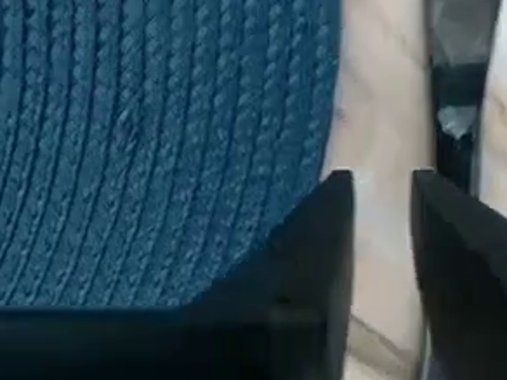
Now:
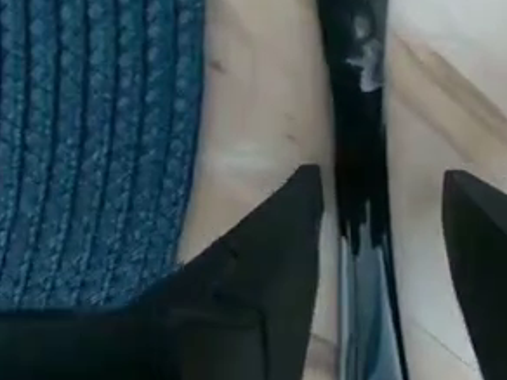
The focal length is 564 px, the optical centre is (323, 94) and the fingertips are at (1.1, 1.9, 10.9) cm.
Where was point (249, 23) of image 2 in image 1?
[371, 79]
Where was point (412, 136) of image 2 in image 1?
[501, 188]
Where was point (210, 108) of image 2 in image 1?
[333, 150]
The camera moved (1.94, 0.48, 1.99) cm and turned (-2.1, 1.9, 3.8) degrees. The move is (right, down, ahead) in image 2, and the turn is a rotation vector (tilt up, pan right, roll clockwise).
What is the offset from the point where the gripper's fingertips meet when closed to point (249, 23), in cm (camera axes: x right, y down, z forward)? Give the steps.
Match in image 1: (371, 79)
Lens distortion: small
With the camera's turn undone = (371, 79) rotated by (2.1, -1.9, -3.8) degrees = (351, 56)
Shift in x = 351 − 249 = 102 px
Pixels from centre = 351 − 323 = 28 px
Depth = (focal length × move right − pixels from centre × move ahead) ÷ shift = (564 × 1.94 − 28 × 1.99) ÷ 102 = (1094.16 − 55.72) ÷ 102 = 1038.44 ÷ 102 = 10.2 cm
Right of the camera = (x − centre x) × depth ÷ focal length = (249 − 323) × 10.2 ÷ 564 = -1.3 cm
Down from the camera = (y − centre y) × depth ÷ focal length = (23 − 94) × 10.2 ÷ 564 = -1.3 cm
Offset = (right, down, depth) − fingertips = (-1.3, -1.3, 10.2) − (1.1, 1.9, 10.9) = (-2.4, -3.2, -0.7) cm
Would the fingertips close on that exact spot? no
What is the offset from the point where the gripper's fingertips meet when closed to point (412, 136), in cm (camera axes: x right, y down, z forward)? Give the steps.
Match in image 1: (501, 188)
Lens distortion: small
With the camera's turn undone = (501, 188) rotated by (2.1, -1.9, -3.8) degrees = (485, 155)
Shift in x = 485 − 412 = 73 px
Pixels from centre = 485 − 323 = 162 px
Depth = (focal length × move right − pixels from centre × move ahead) ÷ shift = (564 × 1.94 − 162 × 1.99) ÷ 73 = (1094.16 − 322.38) ÷ 73 = 771.78 ÷ 73 = 10.6 cm
Right of the camera = (x − centre x) × depth ÷ focal length = (412 − 323) × 10.6 ÷ 564 = 1.7 cm
Down from the camera = (y − centre y) × depth ÷ focal length = (136 − 94) × 10.6 ÷ 564 = 0.8 cm
Offset = (right, down, depth) − fingertips = (1.7, 0.8, 10.6) − (1.1, 1.9, 10.9) = (0.6, -1.1, -0.3) cm
Would the fingertips close on that exact spot? maybe
